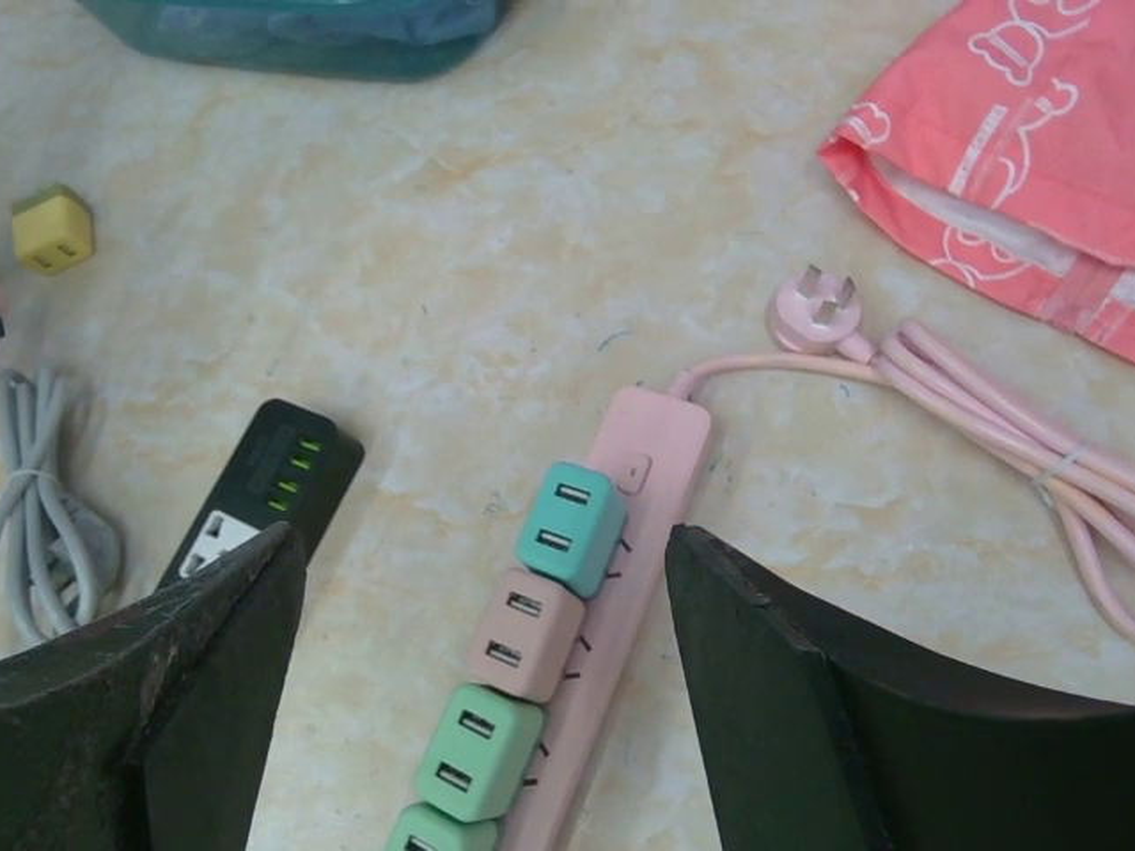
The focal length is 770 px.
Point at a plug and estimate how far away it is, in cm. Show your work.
Position in the image: (573, 527)
Edges: (552, 579), (598, 473)
Apparent size = √((598 − 552)² + (579 − 473)²) = 116 px
Actual size ≈ 4.1 cm
Depth = focal length × actual size ÷ apparent size = 770 × 4.1 ÷ 116 = 27.2 cm
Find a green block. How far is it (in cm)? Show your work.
Position in the image: (485, 740)
Edges: (434, 737), (522, 774)
Apparent size = √((522 − 434)² + (774 − 737)²) = 95 px
Actual size ≈ 3.4 cm
Depth = focal length × actual size ÷ apparent size = 770 × 3.4 ÷ 95 = 27.6 cm
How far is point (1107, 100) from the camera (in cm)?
31.5
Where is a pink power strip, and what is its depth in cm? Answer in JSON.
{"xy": [657, 426], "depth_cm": 32.5}
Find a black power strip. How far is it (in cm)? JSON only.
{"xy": [297, 460], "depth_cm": 36.4}
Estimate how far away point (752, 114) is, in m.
0.41
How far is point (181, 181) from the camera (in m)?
0.50
